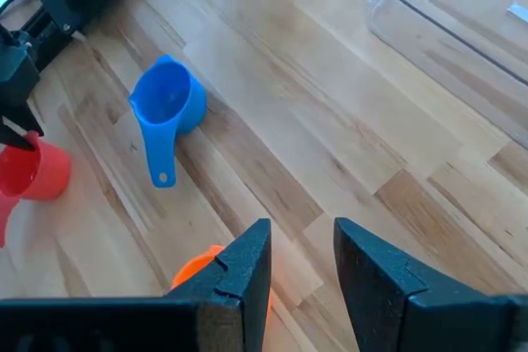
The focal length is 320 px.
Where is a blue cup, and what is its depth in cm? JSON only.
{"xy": [167, 93], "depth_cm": 38.9}
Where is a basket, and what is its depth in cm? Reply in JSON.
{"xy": [485, 68], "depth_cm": 29.2}
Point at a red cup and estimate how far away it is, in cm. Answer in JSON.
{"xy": [40, 171], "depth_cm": 37.7}
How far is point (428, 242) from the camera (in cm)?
27.6
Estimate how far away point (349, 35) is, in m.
0.341
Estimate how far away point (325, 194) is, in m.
0.313
